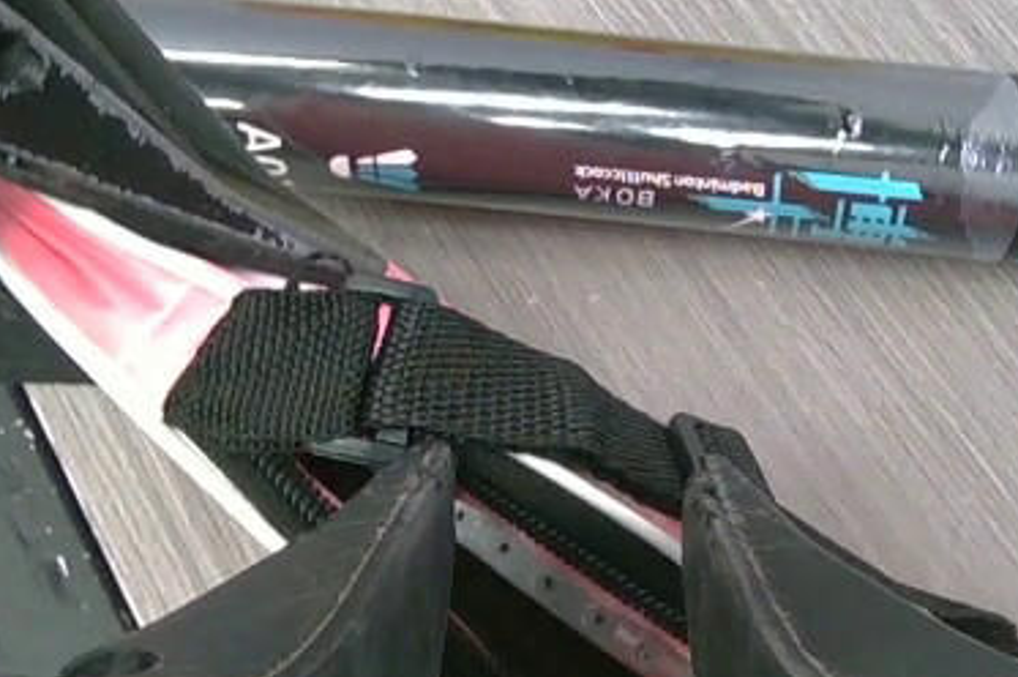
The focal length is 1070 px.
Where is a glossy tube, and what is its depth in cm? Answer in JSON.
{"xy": [801, 148], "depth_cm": 34.8}
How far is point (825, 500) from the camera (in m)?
0.378
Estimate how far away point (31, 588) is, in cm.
36.3
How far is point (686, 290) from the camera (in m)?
0.398
